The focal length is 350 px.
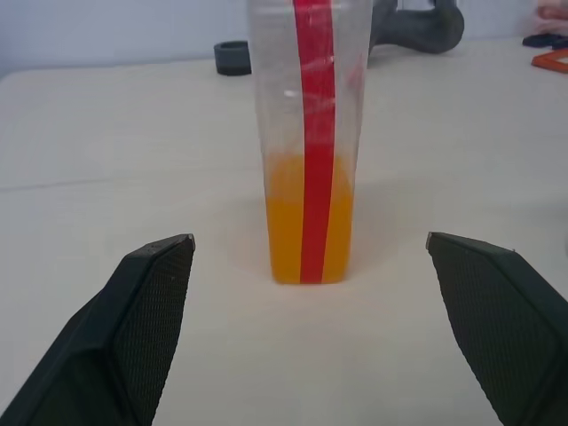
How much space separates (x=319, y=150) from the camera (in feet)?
0.498

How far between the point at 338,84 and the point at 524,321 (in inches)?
4.17

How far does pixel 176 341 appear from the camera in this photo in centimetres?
8.5

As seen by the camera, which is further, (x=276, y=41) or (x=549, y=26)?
(x=549, y=26)

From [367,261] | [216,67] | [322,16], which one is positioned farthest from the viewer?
[216,67]

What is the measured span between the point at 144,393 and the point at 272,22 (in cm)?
12.3

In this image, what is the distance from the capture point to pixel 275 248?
0.183 m

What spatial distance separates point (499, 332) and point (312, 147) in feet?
0.330

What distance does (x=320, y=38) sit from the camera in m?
0.131

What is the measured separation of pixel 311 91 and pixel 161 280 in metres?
0.097

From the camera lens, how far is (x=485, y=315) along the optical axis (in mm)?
76

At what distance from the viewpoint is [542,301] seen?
6.4cm

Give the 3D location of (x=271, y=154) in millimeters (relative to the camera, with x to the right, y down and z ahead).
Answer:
(-7, -25, 155)

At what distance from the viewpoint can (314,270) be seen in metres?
0.188

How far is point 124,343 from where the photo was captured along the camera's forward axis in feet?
0.200

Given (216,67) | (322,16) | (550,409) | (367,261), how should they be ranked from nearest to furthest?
(550,409), (322,16), (367,261), (216,67)

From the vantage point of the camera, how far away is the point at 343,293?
192 millimetres

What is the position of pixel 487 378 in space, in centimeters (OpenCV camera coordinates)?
(4.3, 3.5, 7.5)

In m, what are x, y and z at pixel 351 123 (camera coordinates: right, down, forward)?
(0.027, -0.038, 0.150)

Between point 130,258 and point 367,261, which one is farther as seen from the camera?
point 367,261

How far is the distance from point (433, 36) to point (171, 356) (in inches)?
23.38

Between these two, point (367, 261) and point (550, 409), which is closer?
point (550, 409)

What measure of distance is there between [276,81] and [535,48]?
611 millimetres
